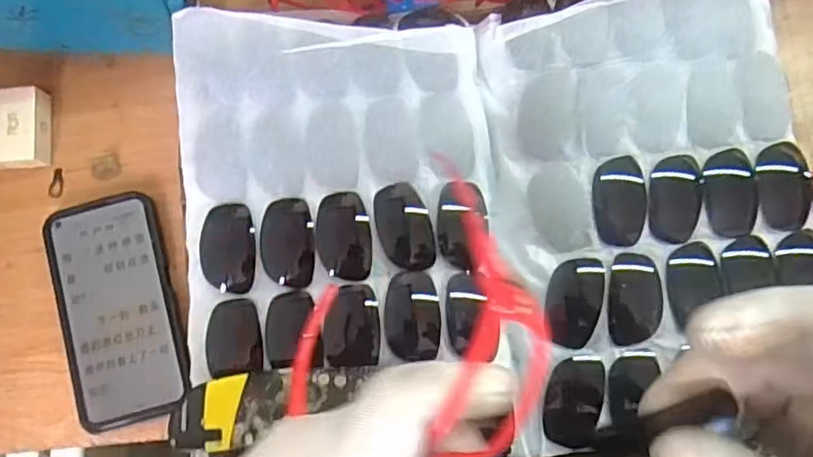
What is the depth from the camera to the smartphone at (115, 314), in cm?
45.2
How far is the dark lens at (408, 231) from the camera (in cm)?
38.5
